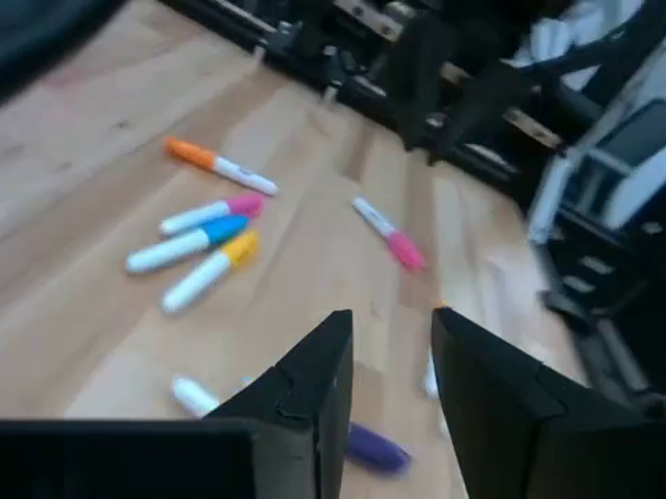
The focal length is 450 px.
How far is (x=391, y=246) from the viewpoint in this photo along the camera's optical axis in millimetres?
383

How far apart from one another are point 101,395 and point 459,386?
159mm

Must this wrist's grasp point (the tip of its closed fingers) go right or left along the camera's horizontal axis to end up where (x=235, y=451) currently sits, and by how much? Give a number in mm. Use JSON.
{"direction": "left", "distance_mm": 23}

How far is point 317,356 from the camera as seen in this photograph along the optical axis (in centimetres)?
7.9

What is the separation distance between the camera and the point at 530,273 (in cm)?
48.0

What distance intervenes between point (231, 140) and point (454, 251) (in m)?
0.233

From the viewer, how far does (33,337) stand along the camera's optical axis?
19.2cm

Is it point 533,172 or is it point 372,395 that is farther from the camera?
point 533,172

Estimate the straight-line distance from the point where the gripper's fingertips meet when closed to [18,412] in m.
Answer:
0.149

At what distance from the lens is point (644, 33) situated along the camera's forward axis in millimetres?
513

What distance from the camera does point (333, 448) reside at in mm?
73

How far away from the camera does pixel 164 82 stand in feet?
1.395

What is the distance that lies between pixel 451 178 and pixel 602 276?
0.308 metres

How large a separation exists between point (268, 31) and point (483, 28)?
1.516 feet

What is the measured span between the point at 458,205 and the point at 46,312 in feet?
1.439

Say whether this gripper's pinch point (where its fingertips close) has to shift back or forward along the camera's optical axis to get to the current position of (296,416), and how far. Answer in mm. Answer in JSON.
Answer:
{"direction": "back", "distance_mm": 50}

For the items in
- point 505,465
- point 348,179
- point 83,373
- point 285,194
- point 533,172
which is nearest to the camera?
point 505,465

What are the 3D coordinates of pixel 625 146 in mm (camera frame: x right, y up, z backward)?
(1500, 531, -2222)

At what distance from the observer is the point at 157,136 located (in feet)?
1.155

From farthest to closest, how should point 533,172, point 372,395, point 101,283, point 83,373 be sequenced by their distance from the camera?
point 533,172
point 372,395
point 101,283
point 83,373

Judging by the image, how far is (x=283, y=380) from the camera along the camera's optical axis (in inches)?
2.74

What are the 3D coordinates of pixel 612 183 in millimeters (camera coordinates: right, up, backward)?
(1392, 328, -2158)

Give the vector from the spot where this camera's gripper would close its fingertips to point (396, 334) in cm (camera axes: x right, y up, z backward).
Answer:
(2.7, -3.7, -19.1)

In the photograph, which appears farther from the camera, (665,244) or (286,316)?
(665,244)

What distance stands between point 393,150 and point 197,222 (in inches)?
13.94

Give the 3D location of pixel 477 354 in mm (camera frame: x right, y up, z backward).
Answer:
(26, -19, -78)
